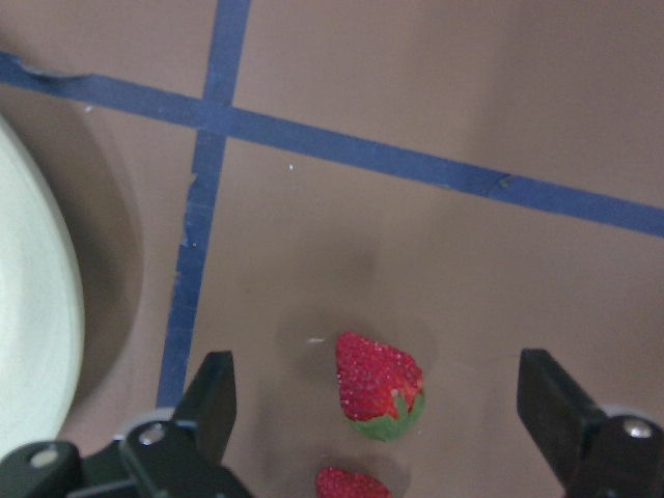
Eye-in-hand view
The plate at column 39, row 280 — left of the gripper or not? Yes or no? yes
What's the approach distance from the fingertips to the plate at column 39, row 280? approx. 0.2 in
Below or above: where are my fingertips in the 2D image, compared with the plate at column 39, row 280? below
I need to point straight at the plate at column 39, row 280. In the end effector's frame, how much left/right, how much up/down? 4.4 in to the left and 1.0 in up
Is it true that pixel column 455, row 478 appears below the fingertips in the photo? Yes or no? yes
